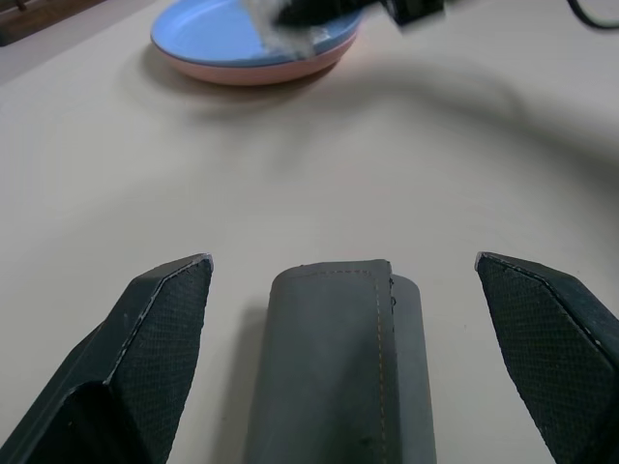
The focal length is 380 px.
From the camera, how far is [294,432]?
117 mm

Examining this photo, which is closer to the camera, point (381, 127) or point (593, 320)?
point (593, 320)

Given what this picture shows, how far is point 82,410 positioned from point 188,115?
10.82 inches

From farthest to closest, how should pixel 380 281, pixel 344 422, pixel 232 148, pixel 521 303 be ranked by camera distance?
pixel 232 148 → pixel 380 281 → pixel 344 422 → pixel 521 303

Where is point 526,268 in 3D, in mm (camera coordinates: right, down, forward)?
(47, 8, 83)

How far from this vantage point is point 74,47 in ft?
1.321

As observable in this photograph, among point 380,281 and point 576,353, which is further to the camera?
point 380,281

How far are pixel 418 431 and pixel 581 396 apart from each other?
67 mm

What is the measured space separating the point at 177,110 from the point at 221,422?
243 millimetres

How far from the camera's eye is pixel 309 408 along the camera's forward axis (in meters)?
0.121

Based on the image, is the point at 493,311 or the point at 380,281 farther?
the point at 380,281

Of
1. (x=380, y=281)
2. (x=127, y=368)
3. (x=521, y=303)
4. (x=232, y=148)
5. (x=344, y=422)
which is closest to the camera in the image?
(x=127, y=368)

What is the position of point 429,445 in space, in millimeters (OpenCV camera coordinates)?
(38, 68, 120)

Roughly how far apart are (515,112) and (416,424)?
0.803 ft

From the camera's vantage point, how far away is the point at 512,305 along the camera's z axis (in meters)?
0.086

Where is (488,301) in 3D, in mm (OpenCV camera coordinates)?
(45, 18, 97)

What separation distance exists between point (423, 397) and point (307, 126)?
0.674ft

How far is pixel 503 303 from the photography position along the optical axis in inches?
3.53

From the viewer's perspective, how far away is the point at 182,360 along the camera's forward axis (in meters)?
0.080

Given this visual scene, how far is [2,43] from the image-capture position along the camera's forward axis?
416 mm

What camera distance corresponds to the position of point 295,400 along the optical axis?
4.89 inches

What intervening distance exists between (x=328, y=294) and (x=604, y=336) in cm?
9.7

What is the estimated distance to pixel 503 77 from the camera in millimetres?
309
